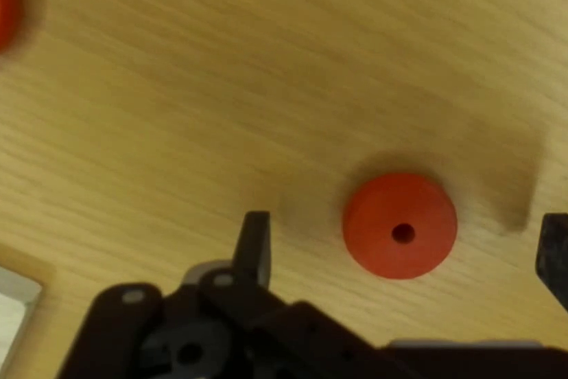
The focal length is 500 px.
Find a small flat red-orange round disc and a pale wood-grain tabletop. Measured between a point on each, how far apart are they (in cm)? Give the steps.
Small flat red-orange round disc: at (399, 213), depth ~ 15.9 cm
Pale wood-grain tabletop: at (199, 14), depth ~ 14.4 cm
Difference across the image ~ 8.4 cm
Depth difference = 15.9 - 14.4 = 1.5 cm
Distance = sqrt(difference across the image**2 + depth difference**2) = sqrt(8.4**2 + 1.5**2) = 8.5 cm
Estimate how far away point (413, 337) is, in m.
0.190
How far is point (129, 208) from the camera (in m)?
0.168
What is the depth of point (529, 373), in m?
0.089
